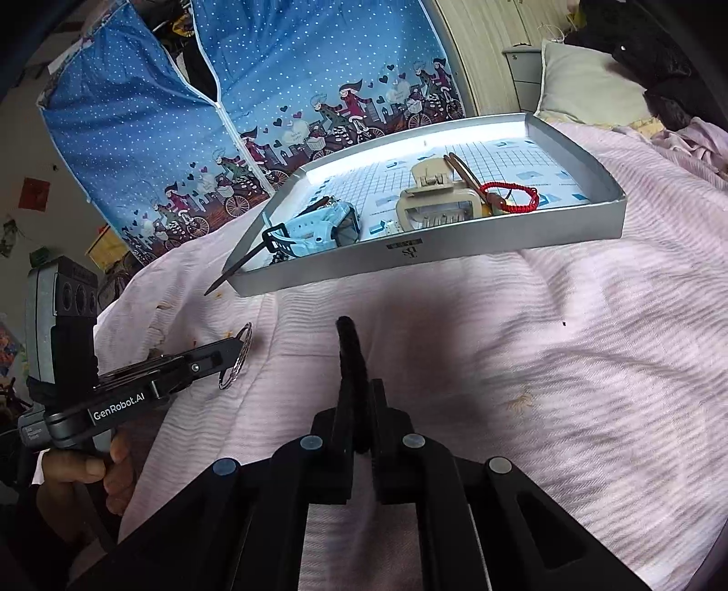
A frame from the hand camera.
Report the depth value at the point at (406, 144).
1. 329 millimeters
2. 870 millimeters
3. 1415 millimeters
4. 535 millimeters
1. 329 millimeters
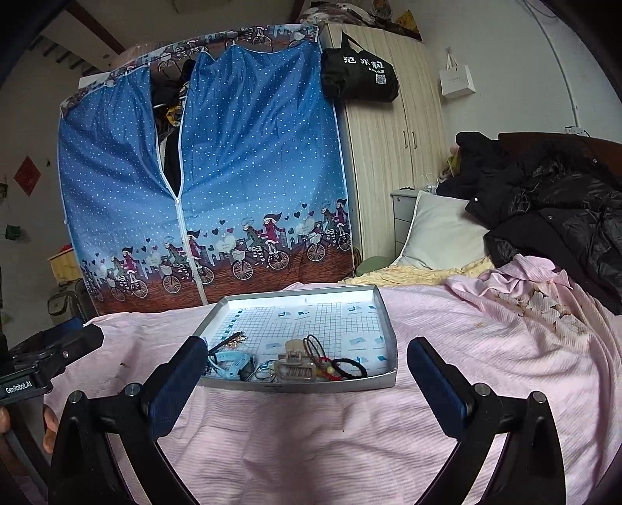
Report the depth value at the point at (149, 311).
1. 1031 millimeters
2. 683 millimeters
1. 1031 millimeters
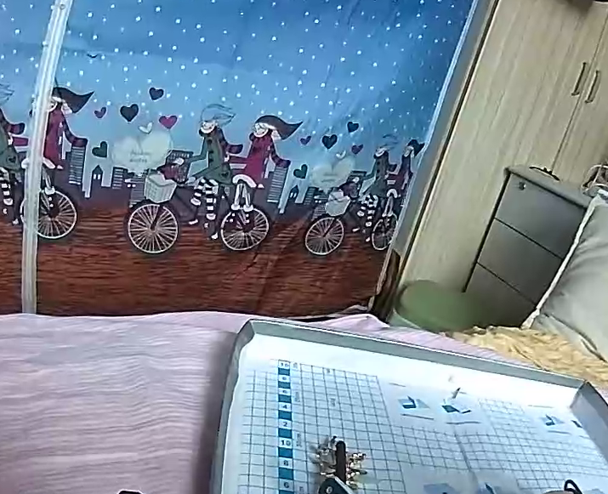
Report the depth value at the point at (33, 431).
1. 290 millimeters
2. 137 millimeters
1. 290 millimeters
